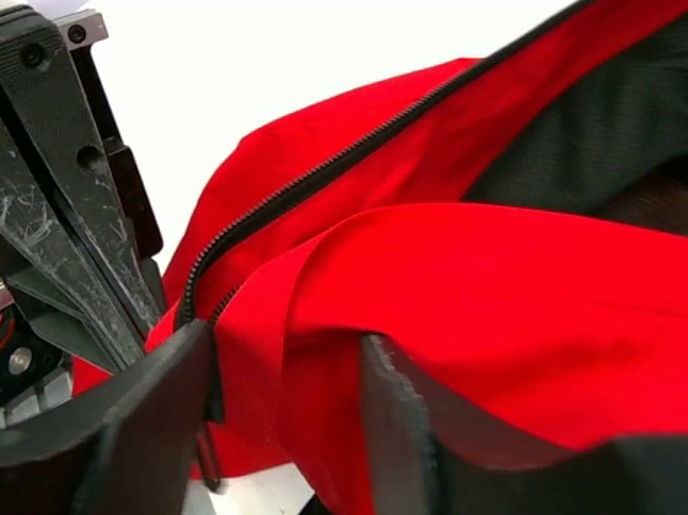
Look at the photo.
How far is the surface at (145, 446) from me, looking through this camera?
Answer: The camera is 8.7 centimetres from the surface at (145, 446).
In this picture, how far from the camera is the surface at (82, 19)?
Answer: Its depth is about 18.3 centimetres.
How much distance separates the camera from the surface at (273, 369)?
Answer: Looks like 13.9 centimetres.
